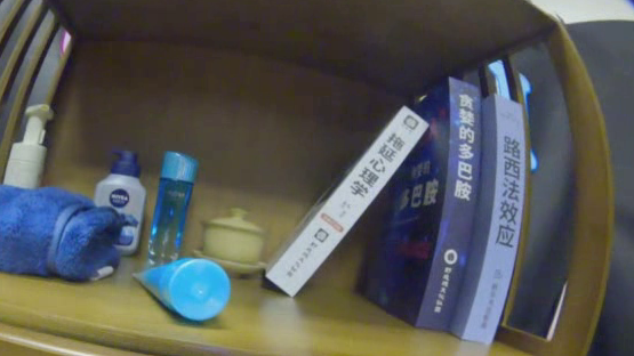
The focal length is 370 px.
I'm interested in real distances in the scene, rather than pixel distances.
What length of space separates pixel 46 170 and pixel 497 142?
1.676ft

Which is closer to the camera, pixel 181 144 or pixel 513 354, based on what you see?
pixel 513 354

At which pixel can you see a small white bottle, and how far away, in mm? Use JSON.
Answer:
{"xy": [122, 195], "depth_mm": 369}

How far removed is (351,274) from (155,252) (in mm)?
255

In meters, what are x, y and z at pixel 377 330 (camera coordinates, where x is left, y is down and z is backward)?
(-0.046, 0.115, -0.236)

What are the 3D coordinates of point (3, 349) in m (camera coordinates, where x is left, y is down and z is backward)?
(0.114, 0.066, -0.087)

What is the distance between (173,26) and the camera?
0.45 m

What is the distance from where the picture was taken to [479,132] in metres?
0.33

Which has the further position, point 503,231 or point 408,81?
point 408,81

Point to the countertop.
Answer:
(317,333)

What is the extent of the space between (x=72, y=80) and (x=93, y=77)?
0.03m

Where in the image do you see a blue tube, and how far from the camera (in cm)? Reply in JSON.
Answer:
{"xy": [185, 289], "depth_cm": 15.1}

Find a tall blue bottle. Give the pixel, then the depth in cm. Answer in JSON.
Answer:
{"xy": [173, 204], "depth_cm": 37.4}

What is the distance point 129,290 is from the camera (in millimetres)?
192

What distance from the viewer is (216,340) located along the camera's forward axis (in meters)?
0.14

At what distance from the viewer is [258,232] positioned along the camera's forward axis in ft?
1.24

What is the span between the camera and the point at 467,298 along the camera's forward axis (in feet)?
0.91

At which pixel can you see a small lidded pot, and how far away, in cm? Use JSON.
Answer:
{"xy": [233, 237], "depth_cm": 36.5}

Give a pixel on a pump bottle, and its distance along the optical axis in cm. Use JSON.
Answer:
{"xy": [29, 153], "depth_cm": 32.3}

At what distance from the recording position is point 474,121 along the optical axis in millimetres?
332

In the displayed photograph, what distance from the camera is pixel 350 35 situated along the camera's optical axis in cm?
45.2

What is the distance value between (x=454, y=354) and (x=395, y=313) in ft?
0.41

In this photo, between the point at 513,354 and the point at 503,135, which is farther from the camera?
the point at 503,135
